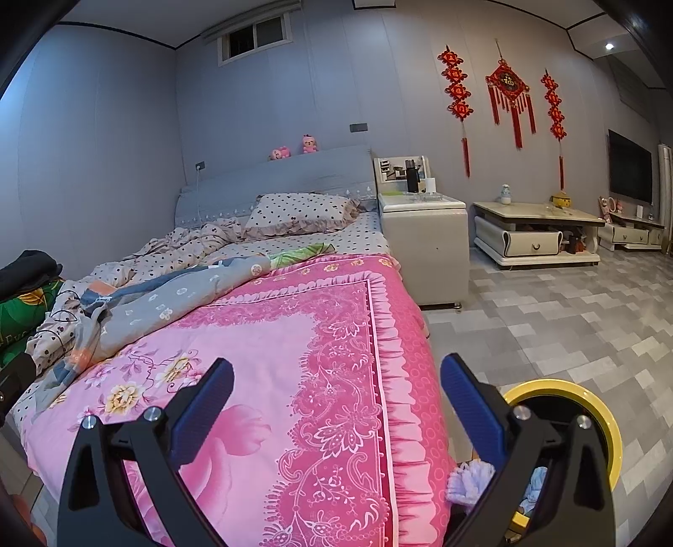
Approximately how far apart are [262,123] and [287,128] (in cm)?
27.2

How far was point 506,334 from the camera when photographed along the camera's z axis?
1.106 metres

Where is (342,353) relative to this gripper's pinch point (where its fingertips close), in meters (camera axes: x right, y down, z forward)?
(0.009, 0.076, 0.303)

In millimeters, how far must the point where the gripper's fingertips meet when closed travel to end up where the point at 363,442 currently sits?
195

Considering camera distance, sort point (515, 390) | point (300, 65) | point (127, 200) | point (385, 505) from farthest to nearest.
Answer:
point (300, 65) → point (127, 200) → point (515, 390) → point (385, 505)

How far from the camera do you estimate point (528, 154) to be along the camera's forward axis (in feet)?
6.051

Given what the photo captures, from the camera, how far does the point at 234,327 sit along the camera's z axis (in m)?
0.596

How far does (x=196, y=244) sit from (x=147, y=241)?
32.56 inches

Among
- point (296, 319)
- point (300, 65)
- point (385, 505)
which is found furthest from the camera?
point (300, 65)

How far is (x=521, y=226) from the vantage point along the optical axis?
5.394ft

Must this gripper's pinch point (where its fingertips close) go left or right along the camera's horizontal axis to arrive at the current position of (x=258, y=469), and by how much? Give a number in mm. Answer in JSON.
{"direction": "left", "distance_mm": 93}

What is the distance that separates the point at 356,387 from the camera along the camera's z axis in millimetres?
351

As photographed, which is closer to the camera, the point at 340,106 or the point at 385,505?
the point at 385,505

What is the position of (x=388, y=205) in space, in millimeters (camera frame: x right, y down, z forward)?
(269, -421, 1283)

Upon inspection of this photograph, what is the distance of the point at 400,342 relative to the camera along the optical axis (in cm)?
44.1

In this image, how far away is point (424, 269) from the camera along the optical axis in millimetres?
1327

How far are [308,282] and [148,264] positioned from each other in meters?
1.343

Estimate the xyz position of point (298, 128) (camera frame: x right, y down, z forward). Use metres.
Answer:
(-0.358, -1.508, 2.122)

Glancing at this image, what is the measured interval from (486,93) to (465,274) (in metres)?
2.013

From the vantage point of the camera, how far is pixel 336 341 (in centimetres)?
46.5

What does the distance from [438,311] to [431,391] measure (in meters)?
1.170

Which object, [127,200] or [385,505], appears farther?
[127,200]

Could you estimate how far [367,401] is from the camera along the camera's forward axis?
1.050ft

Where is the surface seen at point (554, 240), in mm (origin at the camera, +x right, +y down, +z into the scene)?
(1807, -389, 1546)

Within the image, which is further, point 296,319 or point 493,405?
point 296,319

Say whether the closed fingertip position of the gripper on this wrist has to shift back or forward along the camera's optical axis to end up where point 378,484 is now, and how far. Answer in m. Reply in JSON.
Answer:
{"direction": "forward", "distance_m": 0.075}

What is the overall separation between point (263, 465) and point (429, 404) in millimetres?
231
